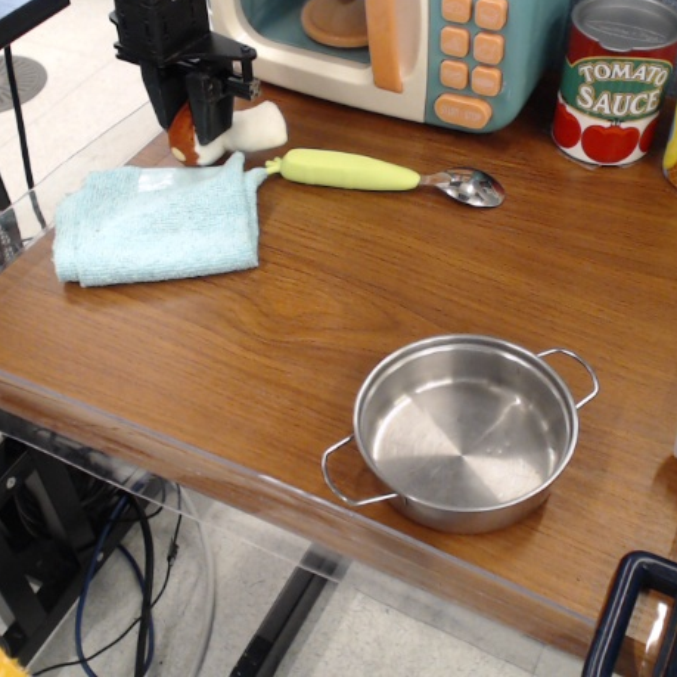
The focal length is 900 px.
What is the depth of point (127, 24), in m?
0.494
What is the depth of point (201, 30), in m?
0.520
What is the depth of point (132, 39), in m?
0.500
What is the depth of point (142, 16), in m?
0.486
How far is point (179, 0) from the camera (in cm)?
49.4
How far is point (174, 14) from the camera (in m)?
0.495
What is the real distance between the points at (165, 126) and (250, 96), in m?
0.073
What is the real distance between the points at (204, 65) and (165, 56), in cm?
3.0
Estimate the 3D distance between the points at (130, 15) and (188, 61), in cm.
5.4
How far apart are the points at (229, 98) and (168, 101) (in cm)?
3.9
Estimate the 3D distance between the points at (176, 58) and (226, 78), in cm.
3.2
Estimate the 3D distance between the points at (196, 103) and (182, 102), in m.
0.040
